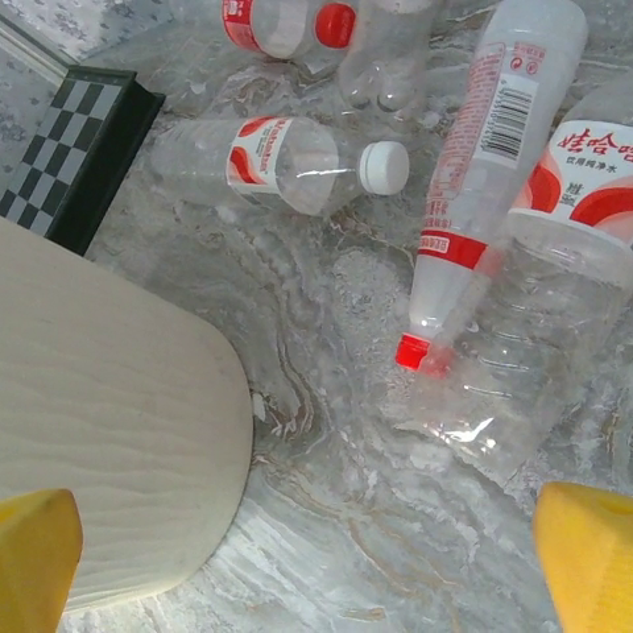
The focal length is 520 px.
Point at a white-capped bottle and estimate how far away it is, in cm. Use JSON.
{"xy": [281, 164], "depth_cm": 33.8}
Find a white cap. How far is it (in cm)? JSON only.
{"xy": [384, 161], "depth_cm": 30.8}
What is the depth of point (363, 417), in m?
0.317
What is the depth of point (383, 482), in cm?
29.7
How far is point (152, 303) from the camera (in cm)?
31.4
